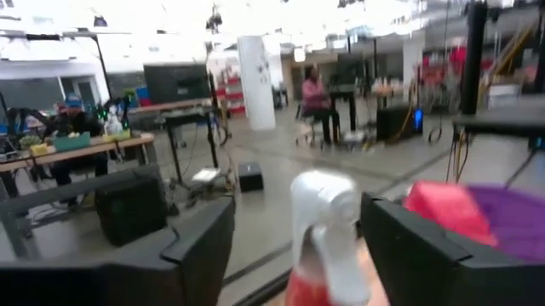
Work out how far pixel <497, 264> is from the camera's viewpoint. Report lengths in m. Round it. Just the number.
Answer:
0.05
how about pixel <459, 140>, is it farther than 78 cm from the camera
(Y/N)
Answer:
Y
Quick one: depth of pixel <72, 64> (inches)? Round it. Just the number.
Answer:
152
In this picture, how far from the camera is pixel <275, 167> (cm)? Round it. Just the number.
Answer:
388
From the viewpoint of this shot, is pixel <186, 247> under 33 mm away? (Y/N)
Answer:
N
